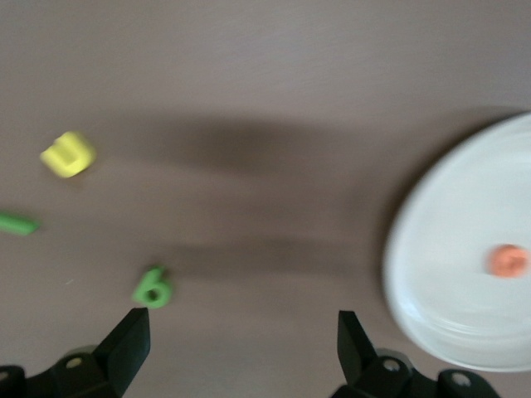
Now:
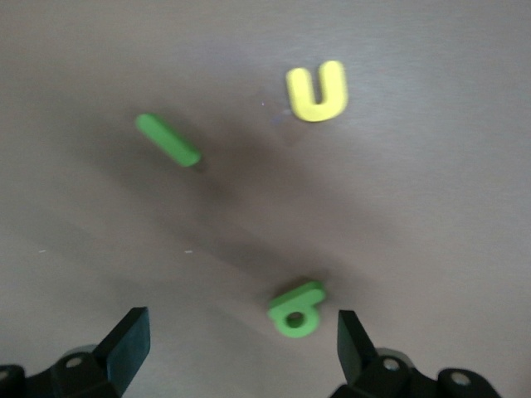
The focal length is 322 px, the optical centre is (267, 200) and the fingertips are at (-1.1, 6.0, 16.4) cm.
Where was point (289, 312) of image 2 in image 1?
[144, 291]
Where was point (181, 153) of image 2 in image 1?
[20, 227]
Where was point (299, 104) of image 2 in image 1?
[60, 169]
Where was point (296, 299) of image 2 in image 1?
[144, 282]
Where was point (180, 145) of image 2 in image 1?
[15, 224]
